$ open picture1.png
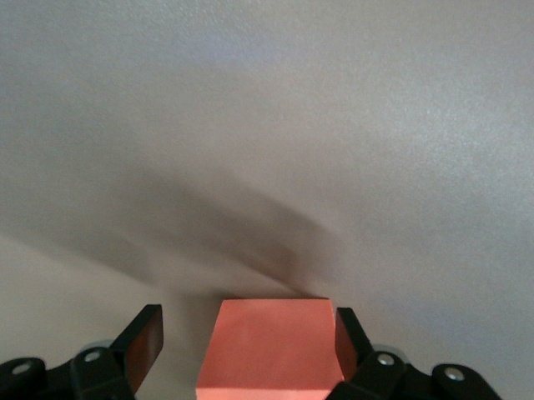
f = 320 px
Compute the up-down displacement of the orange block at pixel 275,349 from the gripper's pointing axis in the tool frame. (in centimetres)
Down 0.4 centimeters.
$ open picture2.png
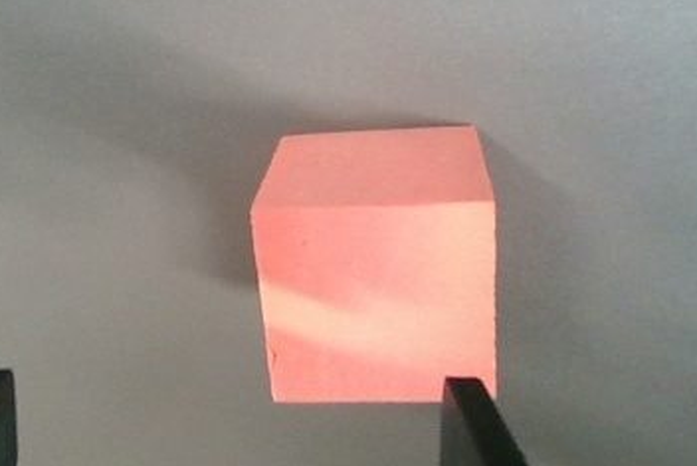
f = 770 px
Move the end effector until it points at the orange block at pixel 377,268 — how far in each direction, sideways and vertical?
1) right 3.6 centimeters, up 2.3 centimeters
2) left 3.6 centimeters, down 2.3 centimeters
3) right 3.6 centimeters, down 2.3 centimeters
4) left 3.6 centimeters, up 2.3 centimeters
1)
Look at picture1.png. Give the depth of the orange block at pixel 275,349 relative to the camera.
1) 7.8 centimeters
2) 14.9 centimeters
2)
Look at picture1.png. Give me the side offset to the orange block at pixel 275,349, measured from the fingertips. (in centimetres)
Right 1.3 centimeters.
